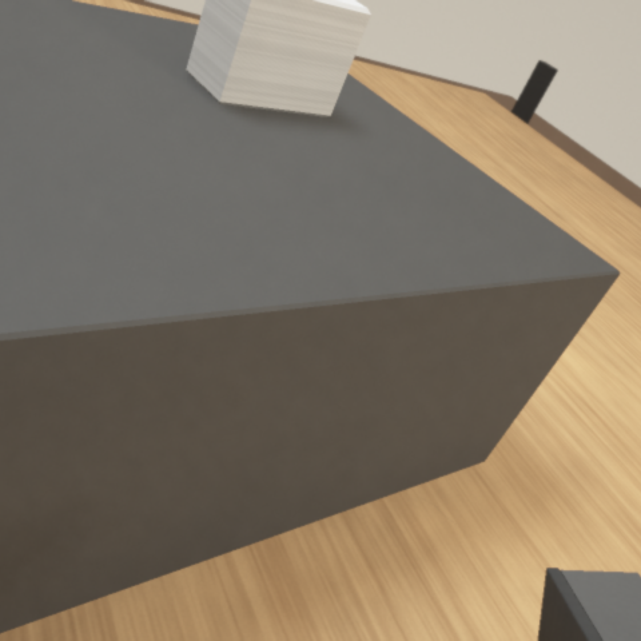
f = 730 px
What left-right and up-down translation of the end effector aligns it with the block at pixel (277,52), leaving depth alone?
0.1 inches right, 3.7 inches up.
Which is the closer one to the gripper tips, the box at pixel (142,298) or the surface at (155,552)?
The box at pixel (142,298).
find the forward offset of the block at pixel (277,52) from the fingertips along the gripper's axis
6.0 inches.
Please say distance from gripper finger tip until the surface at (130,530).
2.8 inches.
